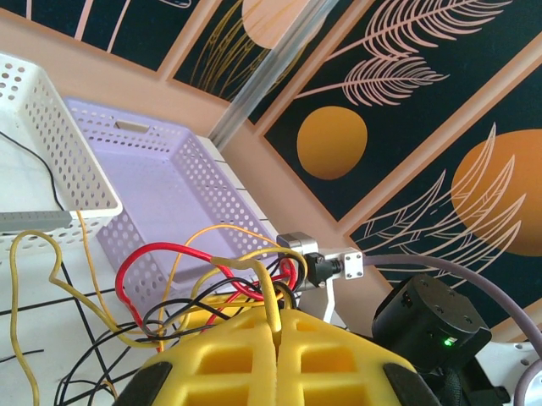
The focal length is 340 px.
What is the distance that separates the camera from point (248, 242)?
1.988 ft

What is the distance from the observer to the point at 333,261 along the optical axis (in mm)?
258

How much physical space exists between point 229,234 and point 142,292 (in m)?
0.25

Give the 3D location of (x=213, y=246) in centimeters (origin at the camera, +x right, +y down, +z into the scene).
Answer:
(-9.8, 7.3, 59.1)

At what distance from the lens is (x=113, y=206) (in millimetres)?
390

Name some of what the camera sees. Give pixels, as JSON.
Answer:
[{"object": "red cable", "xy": [159, 246]}, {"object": "yellow cable", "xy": [269, 288]}]

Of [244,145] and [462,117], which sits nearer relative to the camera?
[462,117]

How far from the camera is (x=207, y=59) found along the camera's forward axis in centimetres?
74.9

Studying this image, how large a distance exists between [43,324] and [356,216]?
24.38 inches

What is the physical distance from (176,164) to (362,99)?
1.442ft

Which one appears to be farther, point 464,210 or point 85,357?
point 464,210

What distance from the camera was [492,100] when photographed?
2.057ft

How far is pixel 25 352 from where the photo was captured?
0.30 metres

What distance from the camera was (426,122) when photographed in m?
0.69

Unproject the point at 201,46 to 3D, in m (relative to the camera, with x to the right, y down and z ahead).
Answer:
(-0.146, -0.340, 0.712)

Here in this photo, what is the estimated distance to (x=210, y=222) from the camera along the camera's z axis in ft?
2.09

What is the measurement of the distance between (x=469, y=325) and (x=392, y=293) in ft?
0.19

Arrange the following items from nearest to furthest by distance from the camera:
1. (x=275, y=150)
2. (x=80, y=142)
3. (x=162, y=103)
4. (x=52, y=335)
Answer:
(x=52, y=335) → (x=80, y=142) → (x=162, y=103) → (x=275, y=150)
